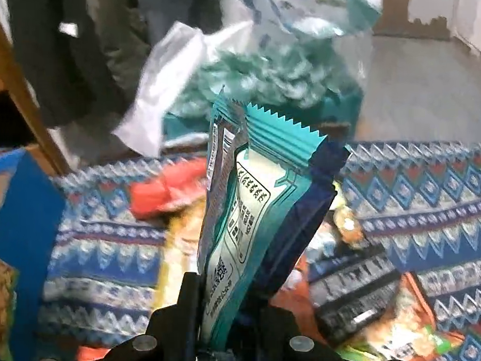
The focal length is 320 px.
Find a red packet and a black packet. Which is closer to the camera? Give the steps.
Red packet: at (169, 190), depth ≈ 31.2 cm
Black packet: at (354, 288), depth ≈ 26.3 cm
Depths: 26.3 < 31.2
Closer: black packet
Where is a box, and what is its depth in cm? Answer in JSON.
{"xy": [29, 221], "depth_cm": 33.0}
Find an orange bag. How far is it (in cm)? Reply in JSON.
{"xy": [416, 334], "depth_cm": 18.6}
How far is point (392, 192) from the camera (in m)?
0.340
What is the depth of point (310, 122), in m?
0.508
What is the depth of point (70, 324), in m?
0.289
